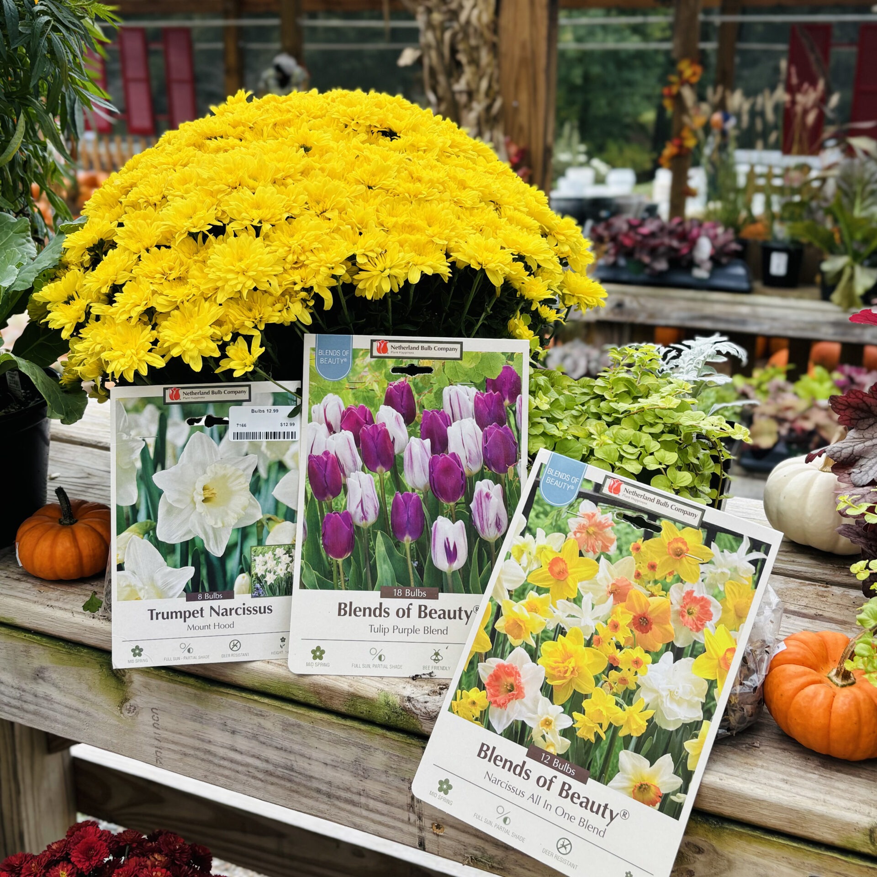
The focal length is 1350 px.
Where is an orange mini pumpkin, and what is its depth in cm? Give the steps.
Location: (65, 539)
Opposite edges: (18, 555), (109, 524)
Size in the image = sqrt((109 - 18)**2 + (555 - 524)**2) = 96 px
True size ~ 8.3 cm
Distance = focal length * true size / size in the image = 1350 * 8.3 / 96 = 116.7 cm
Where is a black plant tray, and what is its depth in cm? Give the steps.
Location: (682, 276)
Opposite edges: (596, 273), (751, 278)
Size in the image = sqrt((751 - 596)**2 + (278 - 273)**2) = 155 px
True size ~ 34.0 cm
Distance = focal length * true size / size in the image = 1350 * 34.0 / 155 = 296.1 cm
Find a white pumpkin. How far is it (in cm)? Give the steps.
Location: (807, 504)
Opposite edges: (780, 463), (837, 553)
Size in the image = sqrt((837 - 780)**2 + (553 - 463)**2) = 107 px
True size ~ 9.8 cm
Distance = focal length * true size / size in the image = 1350 * 9.8 / 107 = 123.6 cm
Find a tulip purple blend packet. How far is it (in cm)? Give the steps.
Location: (403, 498)
Opposite edges: (363, 674), (437, 340)
Size in the image = sqrt((437 - 363)**2 + (674 - 340)**2) = 342 px
True size ~ 27.3 cm
Distance = focal length * true size / size in the image = 1350 * 27.3 / 342 = 107.8 cm
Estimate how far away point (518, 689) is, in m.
1.000
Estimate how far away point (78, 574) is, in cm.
117.3
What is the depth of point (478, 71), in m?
2.355
